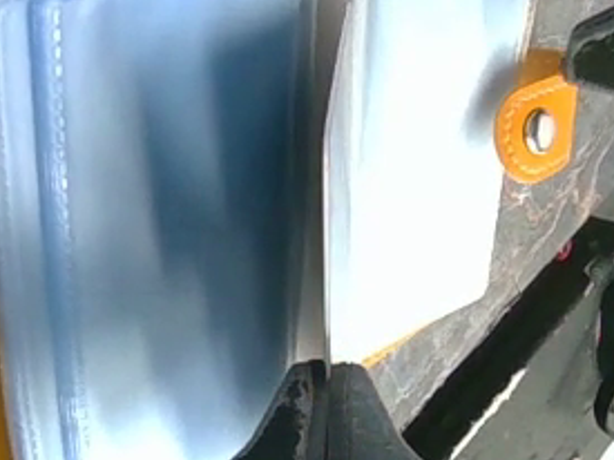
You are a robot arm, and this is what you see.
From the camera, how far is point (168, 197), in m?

Around 0.147 metres.

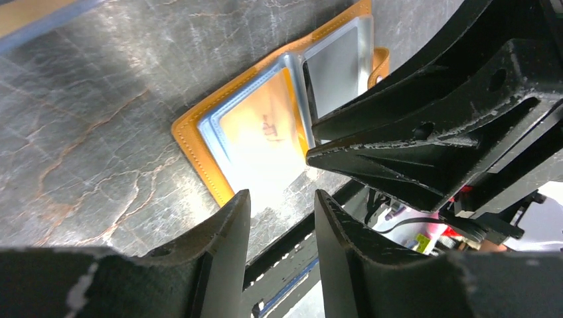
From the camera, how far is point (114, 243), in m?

Around 0.153 metres.

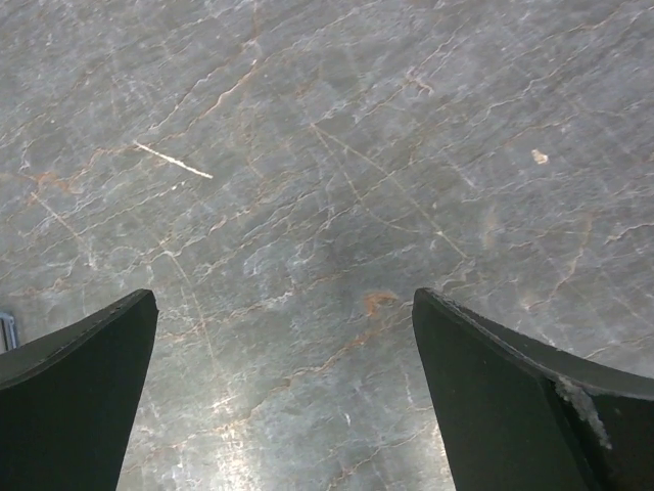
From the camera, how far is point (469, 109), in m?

Around 0.275 metres.

